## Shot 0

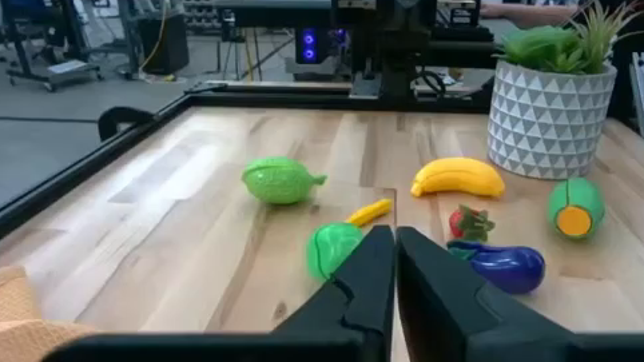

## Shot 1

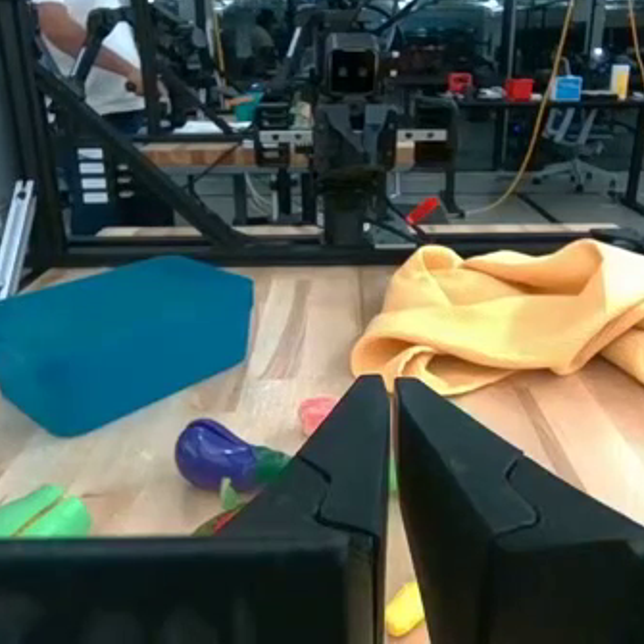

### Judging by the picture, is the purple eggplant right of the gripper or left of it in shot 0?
Right

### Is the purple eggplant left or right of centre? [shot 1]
Left

